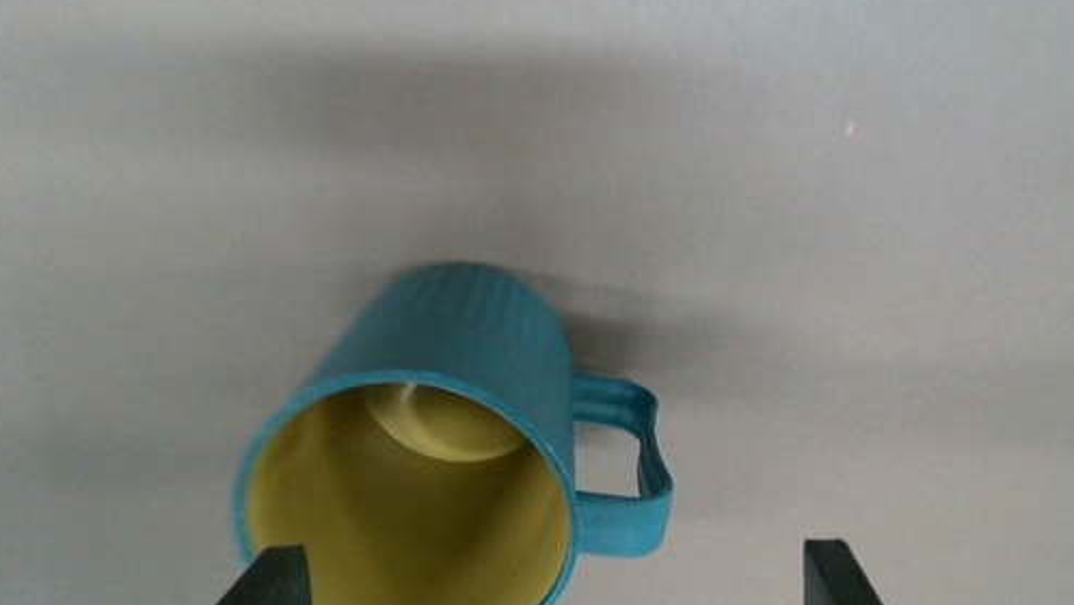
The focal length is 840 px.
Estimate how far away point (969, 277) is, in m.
0.275
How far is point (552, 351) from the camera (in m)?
0.248
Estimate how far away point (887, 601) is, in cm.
31.1
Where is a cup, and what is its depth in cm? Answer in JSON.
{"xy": [418, 465], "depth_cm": 28.2}
